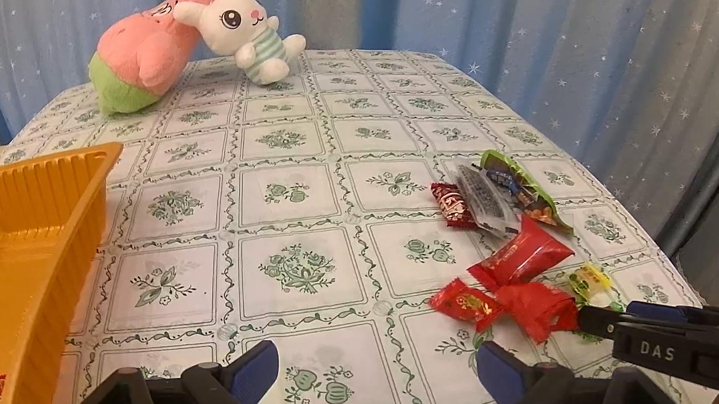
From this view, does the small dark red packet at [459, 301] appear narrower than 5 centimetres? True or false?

true

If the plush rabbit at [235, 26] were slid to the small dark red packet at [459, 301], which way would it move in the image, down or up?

down

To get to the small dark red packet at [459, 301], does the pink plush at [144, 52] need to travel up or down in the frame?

down

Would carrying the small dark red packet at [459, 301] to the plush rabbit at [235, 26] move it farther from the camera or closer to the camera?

farther

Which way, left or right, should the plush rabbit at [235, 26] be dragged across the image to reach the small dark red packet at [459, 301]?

right

